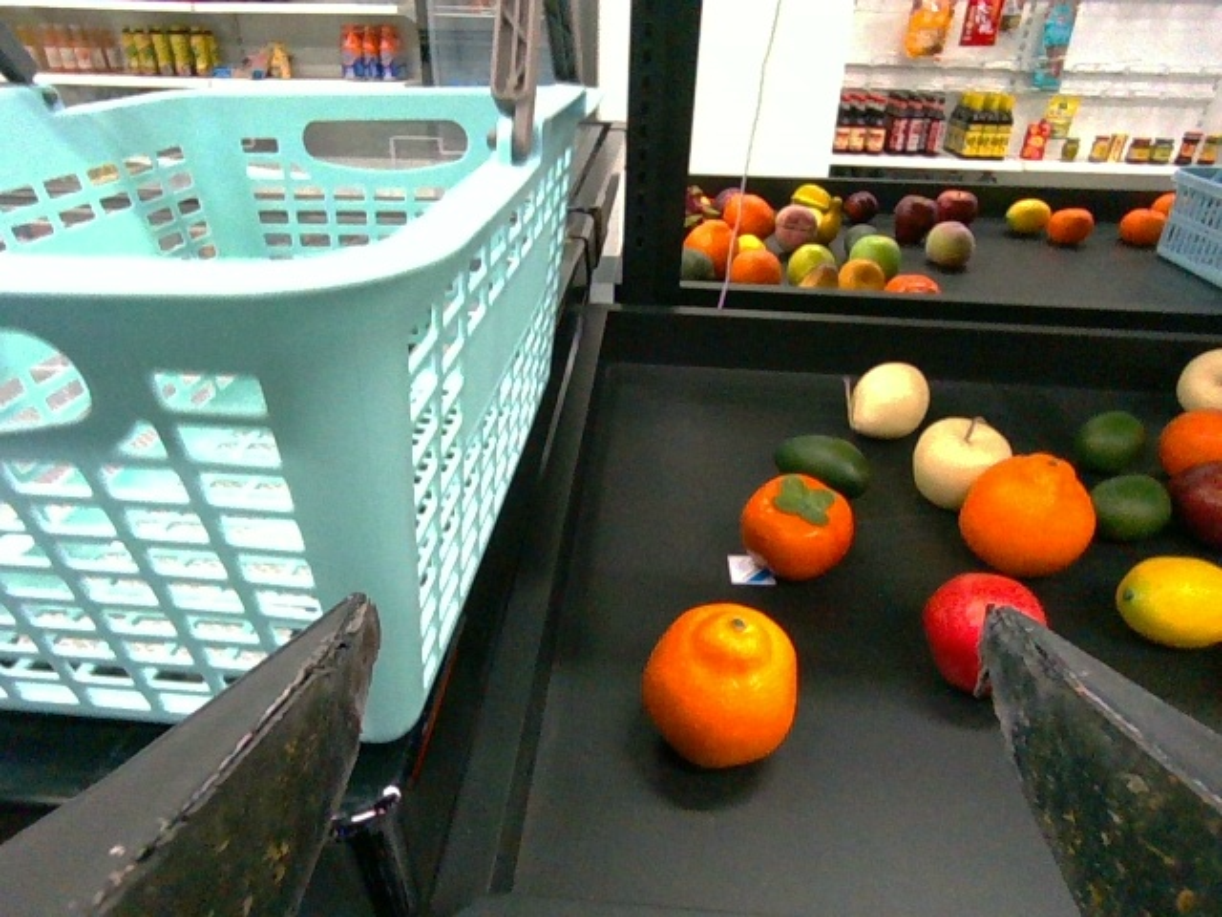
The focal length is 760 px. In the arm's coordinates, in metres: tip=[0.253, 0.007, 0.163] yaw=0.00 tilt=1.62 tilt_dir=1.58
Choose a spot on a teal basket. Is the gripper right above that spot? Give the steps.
Teal basket: pixel (277, 352)
Spot straight below the gripper: below the image
Offset right in the image ≈ -0.082 m
Offset up in the image ≈ 0.079 m
Image right, in the arm's axes = (cos(yaw), sin(yaw)) = (cos(0.00), sin(0.00)) = (1.000, 0.000)
Image up, in the arm's axes = (-sin(yaw), cos(yaw)) = (0.000, 1.000)
Move = offset right · image right + offset up · image up = -0.082 · (1.000, 0.000) + 0.079 · (0.000, 1.000) = (-0.082, 0.079) m
Target = tip + move = (0.253, 0.007) + (-0.082, 0.079) = (0.171, 0.086) m
Length of the move = √((-0.082)² + 0.079²) = 0.114 m
Lined up (within 0.02 m)? 0.114 ≥ 0.02, so no
